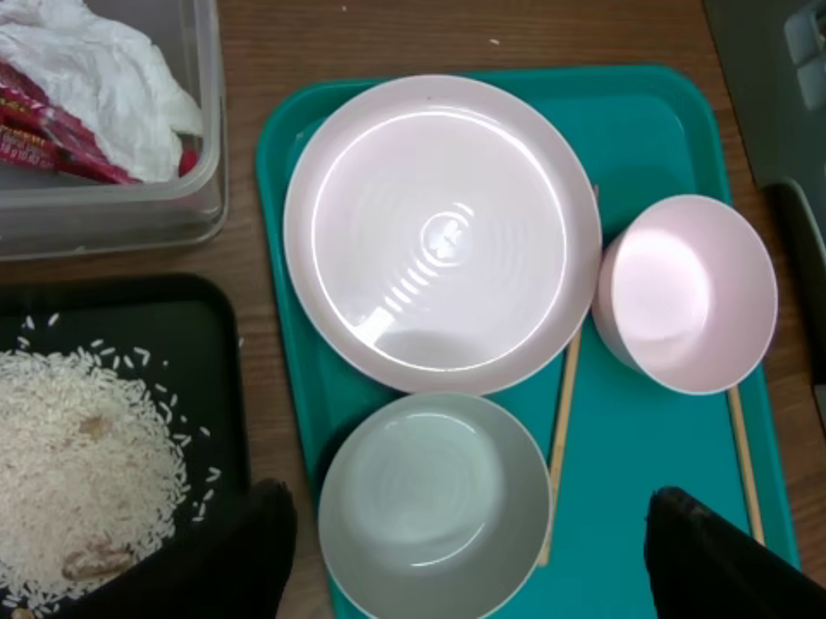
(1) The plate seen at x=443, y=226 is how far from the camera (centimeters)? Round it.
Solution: Depth: 34 centimetres.
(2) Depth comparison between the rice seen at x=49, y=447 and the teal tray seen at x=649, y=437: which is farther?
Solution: I think the teal tray.
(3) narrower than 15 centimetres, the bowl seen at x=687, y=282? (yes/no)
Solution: yes
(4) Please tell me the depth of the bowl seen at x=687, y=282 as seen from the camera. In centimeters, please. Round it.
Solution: About 38 centimetres.
